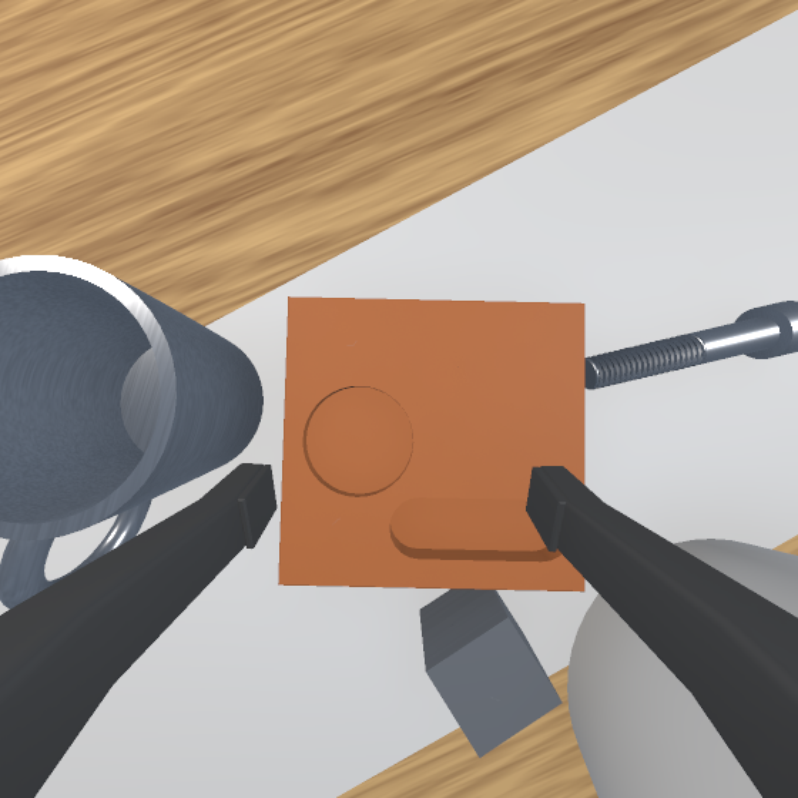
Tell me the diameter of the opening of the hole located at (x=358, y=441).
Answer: approximately 5 cm
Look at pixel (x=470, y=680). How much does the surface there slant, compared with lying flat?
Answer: approximately 0°
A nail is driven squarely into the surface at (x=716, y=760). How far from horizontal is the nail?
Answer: approximately 5°
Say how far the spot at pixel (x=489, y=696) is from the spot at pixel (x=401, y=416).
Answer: approximately 11 cm
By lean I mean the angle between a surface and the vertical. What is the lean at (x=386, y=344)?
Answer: approximately 90°
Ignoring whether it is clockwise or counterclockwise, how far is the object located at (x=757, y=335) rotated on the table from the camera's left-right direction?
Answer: approximately 13°
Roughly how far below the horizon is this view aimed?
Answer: approximately 88°
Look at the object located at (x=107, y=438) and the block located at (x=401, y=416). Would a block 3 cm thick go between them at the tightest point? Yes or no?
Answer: no
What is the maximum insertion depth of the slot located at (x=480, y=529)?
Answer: approximately 1 cm
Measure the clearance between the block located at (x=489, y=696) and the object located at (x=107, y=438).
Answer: approximately 12 cm
